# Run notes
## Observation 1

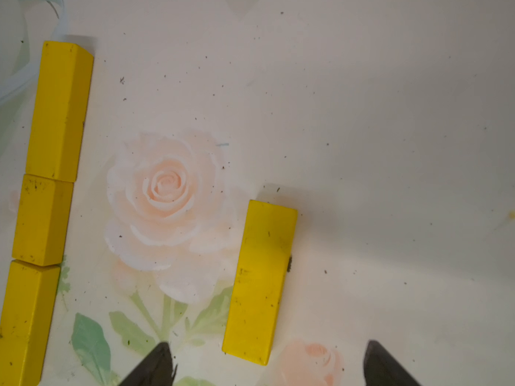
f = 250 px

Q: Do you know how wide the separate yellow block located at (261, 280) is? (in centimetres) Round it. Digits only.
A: 3
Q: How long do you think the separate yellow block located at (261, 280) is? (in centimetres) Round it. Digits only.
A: 9
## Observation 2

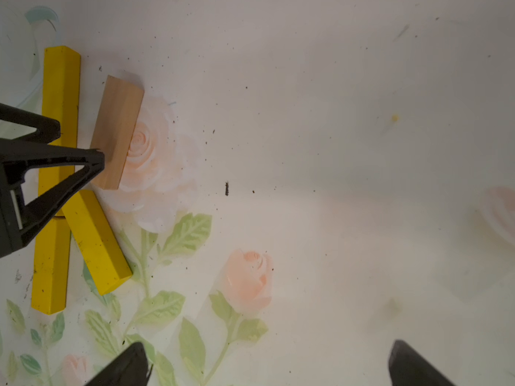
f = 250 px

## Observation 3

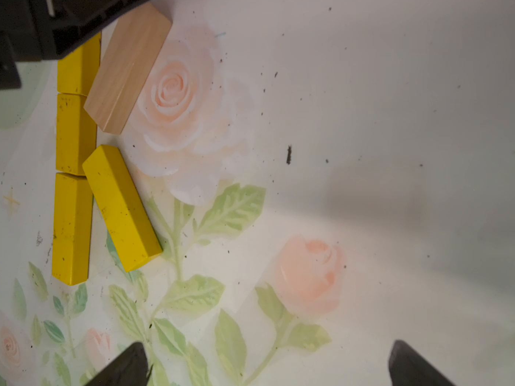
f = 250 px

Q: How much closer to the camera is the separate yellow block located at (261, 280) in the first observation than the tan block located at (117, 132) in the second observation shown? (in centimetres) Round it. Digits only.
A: 7
